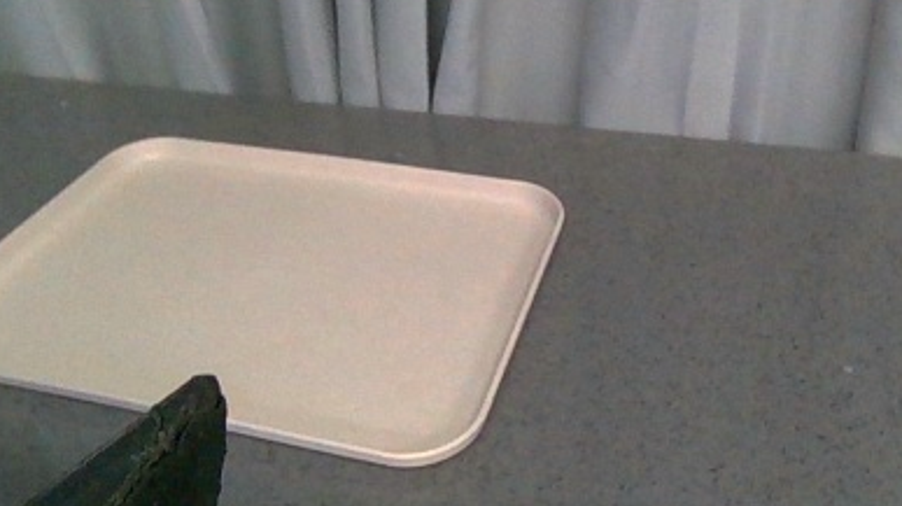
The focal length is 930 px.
the plate @ (255, 297) side-to-side offset from the gripper axis - left: 15.9 cm
forward end effector travel left to the plate @ (255, 297) - 32.9 cm
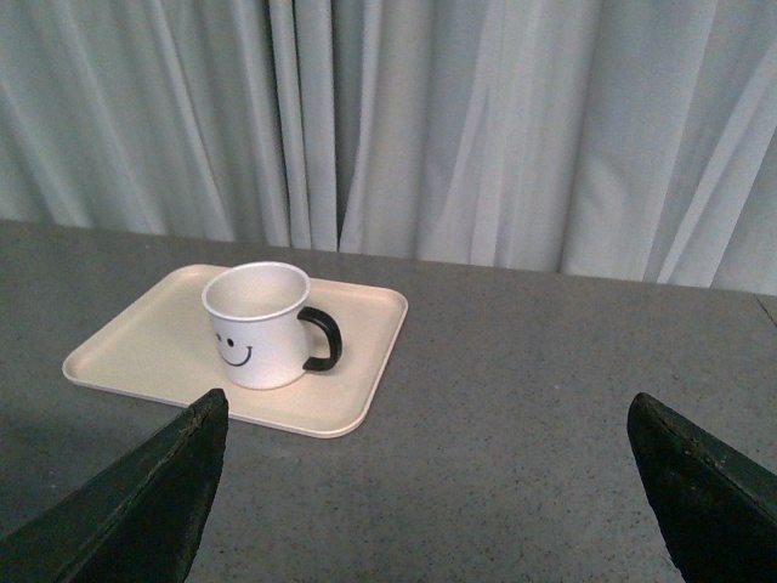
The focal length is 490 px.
the mug @ (257, 323) side-to-side offset from the gripper axis - left: 11.3 cm
forward end effector travel left to the mug @ (257, 323) - 24.5 cm
